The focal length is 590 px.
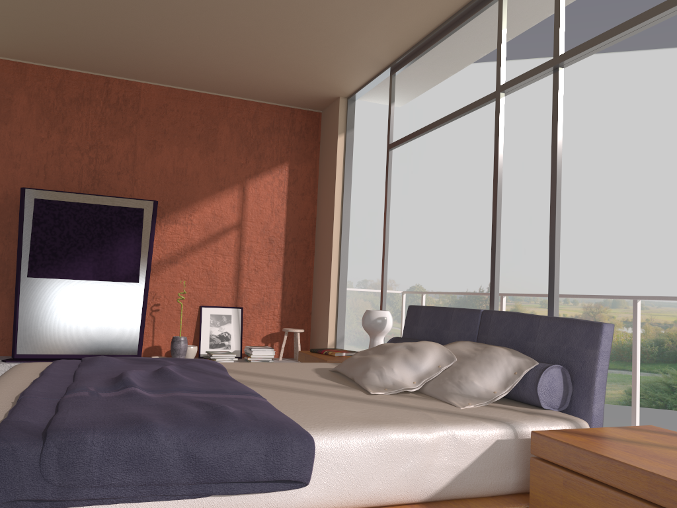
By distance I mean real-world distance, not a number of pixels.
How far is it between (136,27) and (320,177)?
2.59 m

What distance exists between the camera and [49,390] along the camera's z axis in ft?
7.28

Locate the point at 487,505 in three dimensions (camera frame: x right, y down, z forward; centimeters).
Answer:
(51, 86, 200)

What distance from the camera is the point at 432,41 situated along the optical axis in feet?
15.8

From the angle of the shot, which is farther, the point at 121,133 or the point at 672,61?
the point at 672,61

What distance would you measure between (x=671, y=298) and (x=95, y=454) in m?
3.20

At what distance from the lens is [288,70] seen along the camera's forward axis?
5704 millimetres

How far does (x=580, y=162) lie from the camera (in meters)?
21.5

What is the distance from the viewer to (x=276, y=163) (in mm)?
6690

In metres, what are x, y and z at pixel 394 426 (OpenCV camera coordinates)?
(0.19, 0.58, 1.96)

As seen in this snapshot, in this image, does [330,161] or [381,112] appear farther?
[381,112]

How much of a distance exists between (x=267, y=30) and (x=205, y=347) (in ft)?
10.7

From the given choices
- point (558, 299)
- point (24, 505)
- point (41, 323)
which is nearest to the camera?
point (24, 505)

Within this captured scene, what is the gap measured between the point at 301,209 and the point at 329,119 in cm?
107

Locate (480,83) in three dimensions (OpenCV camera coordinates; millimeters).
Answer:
(5536, -6646, 22889)

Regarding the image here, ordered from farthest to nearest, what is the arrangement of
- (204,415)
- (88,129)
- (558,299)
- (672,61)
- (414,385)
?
(672,61) > (88,129) > (558,299) > (414,385) > (204,415)

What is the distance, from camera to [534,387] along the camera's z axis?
7.91 feet

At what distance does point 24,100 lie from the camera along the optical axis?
577cm

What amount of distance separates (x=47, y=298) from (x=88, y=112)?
1.96 m

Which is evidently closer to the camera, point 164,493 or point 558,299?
point 164,493

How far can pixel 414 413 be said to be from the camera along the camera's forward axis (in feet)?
7.23

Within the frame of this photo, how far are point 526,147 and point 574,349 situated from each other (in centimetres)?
2105

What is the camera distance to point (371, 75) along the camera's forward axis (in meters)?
5.72
